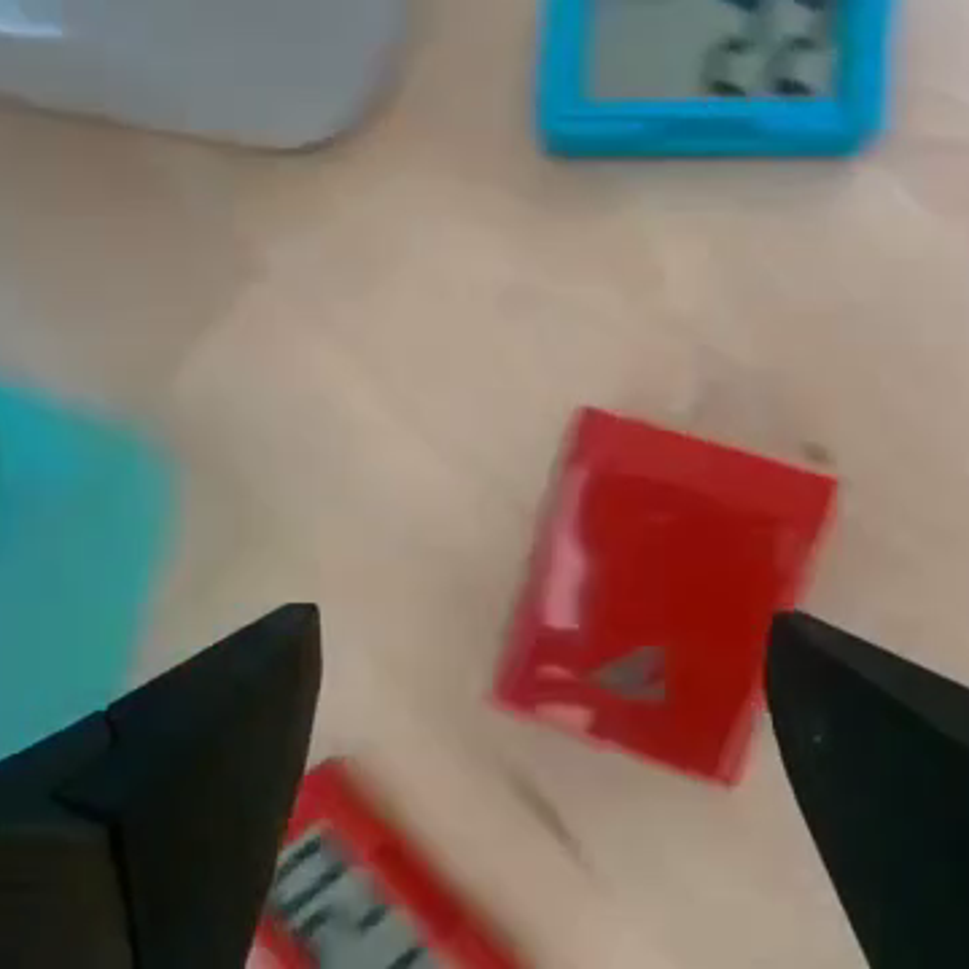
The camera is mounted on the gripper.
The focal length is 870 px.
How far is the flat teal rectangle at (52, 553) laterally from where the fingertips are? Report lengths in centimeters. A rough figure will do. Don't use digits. ten centimetres to the left
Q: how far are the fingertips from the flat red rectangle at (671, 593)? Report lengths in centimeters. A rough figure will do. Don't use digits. four centimetres
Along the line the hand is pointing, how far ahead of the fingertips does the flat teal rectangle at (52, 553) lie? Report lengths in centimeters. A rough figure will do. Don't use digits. nine centimetres
